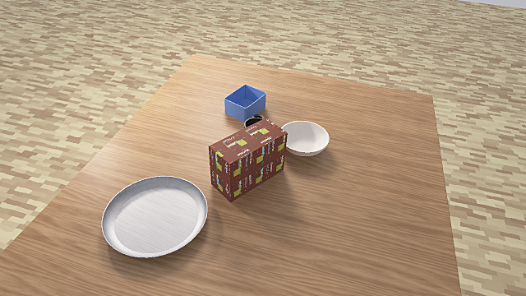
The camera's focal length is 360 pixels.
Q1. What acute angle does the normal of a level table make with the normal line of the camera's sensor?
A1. 49°

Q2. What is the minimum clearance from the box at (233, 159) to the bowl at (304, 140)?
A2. 38 millimetres

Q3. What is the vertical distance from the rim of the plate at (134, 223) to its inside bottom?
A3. 19 millimetres

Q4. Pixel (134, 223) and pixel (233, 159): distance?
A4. 269 millimetres

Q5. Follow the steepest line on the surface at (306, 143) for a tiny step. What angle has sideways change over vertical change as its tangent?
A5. 89°

